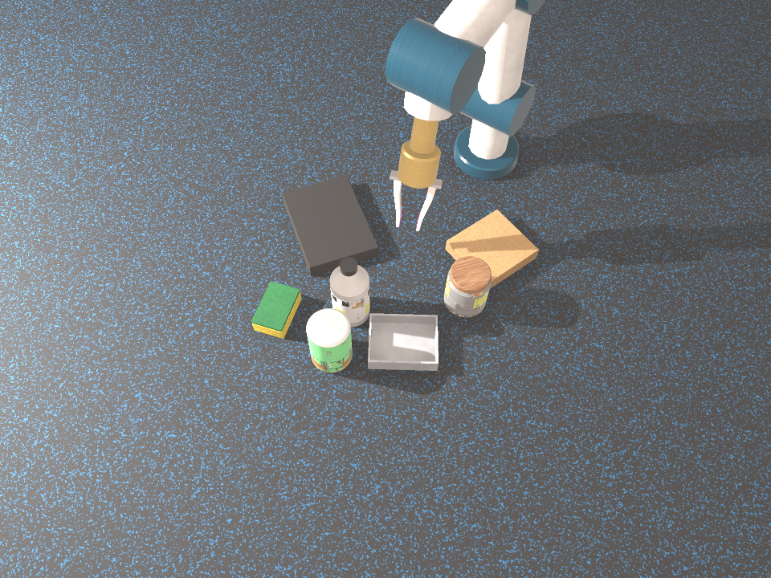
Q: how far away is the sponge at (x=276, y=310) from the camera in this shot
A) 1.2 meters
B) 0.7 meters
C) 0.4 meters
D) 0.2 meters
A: A
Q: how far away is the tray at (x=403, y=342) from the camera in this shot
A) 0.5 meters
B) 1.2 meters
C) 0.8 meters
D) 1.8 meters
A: B
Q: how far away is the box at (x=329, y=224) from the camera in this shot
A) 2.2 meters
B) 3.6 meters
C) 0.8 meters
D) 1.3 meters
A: D
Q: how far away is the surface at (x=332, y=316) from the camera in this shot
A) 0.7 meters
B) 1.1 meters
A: B
